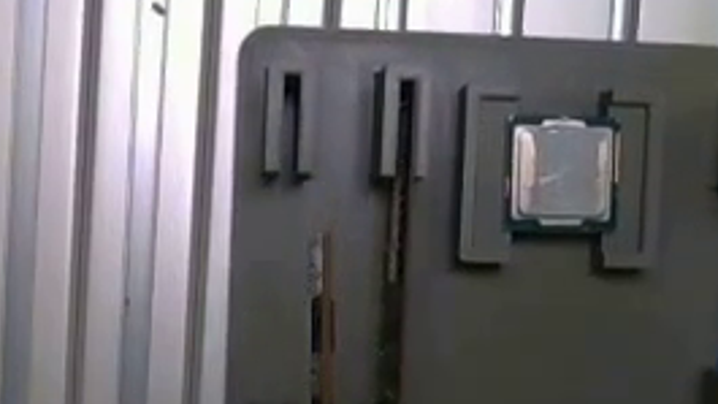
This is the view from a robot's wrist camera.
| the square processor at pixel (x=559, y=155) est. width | 34 millimetres. |
